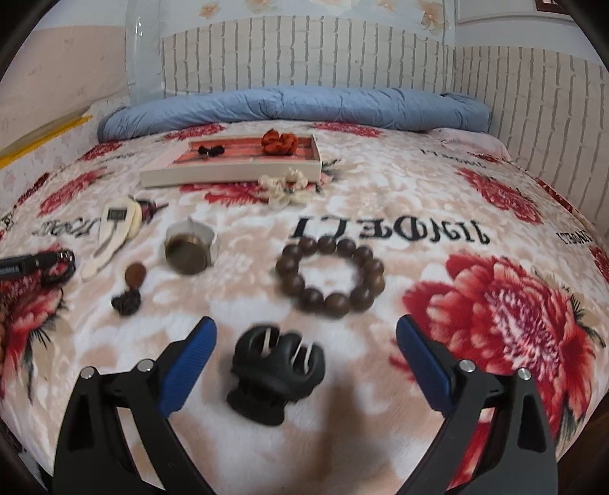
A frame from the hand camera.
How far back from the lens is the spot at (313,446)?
around 91 millimetres
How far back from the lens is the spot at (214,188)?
around 345 millimetres
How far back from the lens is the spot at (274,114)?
around 839 millimetres
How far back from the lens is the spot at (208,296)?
around 173 millimetres
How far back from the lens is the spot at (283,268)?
around 192 millimetres
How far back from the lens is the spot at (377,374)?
around 125 millimetres
